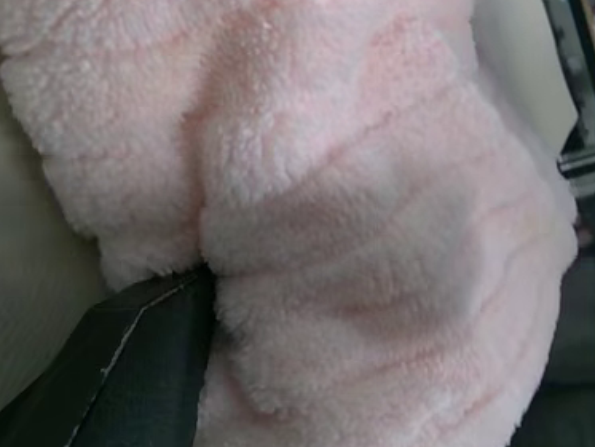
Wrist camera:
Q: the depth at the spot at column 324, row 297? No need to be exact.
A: approx. 88 mm
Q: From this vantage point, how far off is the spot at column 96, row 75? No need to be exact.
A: approx. 80 mm
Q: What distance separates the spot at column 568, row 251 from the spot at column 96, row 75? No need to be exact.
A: approx. 109 mm
